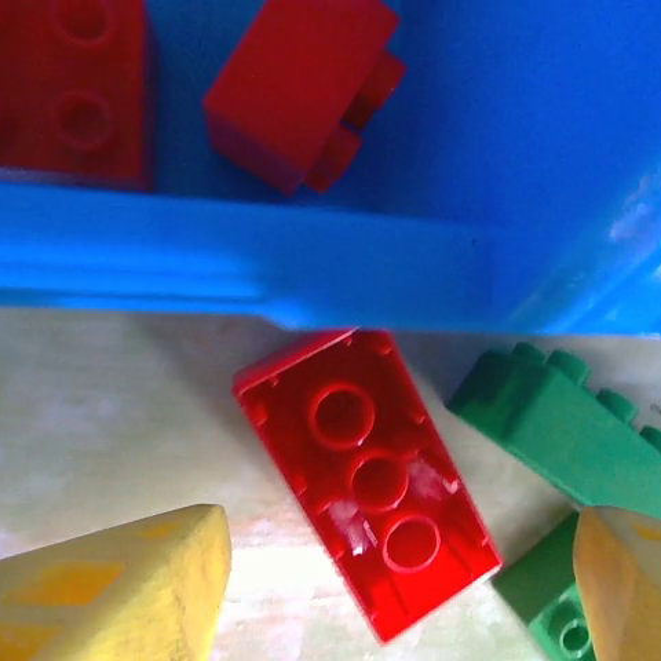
[request] If the studs-up green brick at (528, 400) drifted to the left in the image and the red lego at (335, 409) didn't move, would the two get closer horizontally?
[reply] yes
[request] If the image were flipped horizontally, which would be further left, the red lego at (335, 409) or the green lego at (537, 585)?
[reply] the green lego
[request] With a dark bar growing down from the image's top, would the green lego at (537, 585) stay uncovered longer than the studs-up green brick at (528, 400)?
[reply] yes
